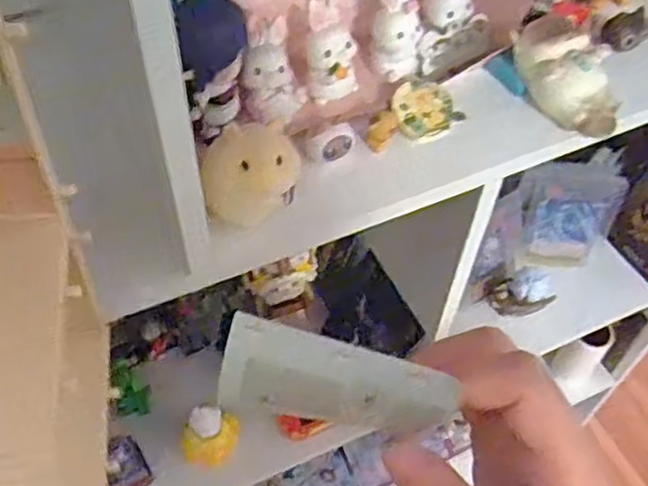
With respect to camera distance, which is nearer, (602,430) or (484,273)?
(484,273)

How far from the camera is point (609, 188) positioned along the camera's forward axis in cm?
66.2

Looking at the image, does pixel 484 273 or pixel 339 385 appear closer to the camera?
pixel 339 385

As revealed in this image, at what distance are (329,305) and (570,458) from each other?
1.328 ft

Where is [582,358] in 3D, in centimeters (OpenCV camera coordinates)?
(34.4, 15.6, 92.5)

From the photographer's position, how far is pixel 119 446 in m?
0.52

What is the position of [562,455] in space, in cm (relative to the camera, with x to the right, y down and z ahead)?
(7.6, 6.8, 21.9)

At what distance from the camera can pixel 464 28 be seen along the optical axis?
404 mm

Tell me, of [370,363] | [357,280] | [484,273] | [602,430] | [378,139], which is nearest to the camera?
[370,363]

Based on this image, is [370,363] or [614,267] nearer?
[370,363]

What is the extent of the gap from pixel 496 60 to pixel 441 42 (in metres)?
0.03

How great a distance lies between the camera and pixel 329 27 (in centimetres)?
36.7

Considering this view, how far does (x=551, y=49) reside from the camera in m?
0.38

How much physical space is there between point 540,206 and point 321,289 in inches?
8.97

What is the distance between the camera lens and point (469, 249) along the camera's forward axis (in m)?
0.42

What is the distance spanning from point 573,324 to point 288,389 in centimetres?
59.9

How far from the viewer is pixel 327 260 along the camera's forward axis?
614 millimetres

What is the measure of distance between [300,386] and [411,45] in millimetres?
240

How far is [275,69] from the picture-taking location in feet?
1.20

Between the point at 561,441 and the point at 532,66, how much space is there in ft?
0.77

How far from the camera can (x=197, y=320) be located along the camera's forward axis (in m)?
0.61

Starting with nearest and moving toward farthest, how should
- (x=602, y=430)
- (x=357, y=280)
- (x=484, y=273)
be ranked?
(x=357, y=280) < (x=484, y=273) < (x=602, y=430)

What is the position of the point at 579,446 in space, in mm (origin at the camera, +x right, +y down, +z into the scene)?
(82, 66, 222)
